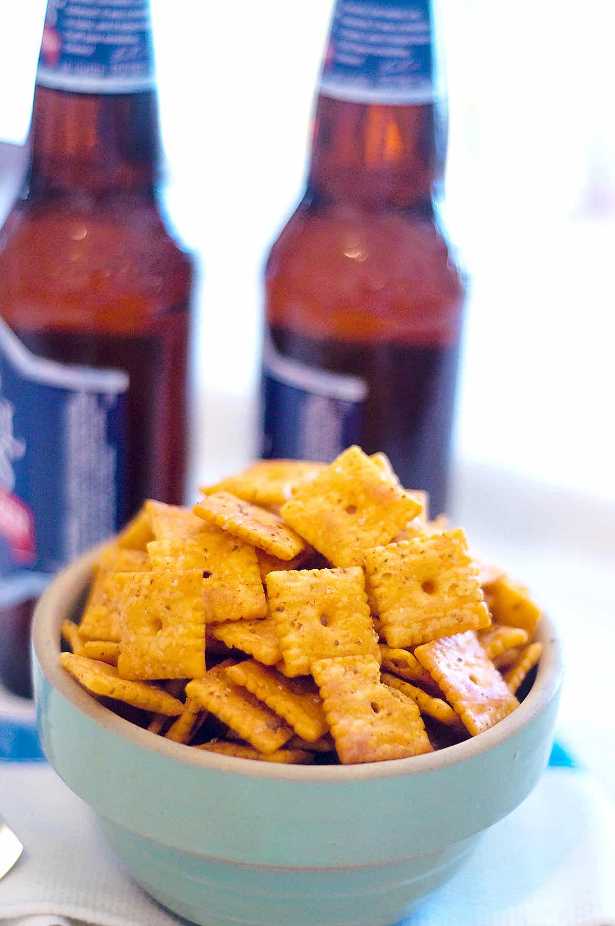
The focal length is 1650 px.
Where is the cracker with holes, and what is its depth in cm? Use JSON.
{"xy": [349, 509], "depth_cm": 39.0}
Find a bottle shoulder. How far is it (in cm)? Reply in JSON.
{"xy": [363, 276], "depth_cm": 50.1}
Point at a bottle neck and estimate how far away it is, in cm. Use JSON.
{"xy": [93, 143], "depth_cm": 48.1}
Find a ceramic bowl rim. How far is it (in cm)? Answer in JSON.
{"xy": [244, 767], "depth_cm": 34.6}
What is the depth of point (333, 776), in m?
0.34
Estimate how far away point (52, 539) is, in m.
0.49
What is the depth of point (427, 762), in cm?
35.0
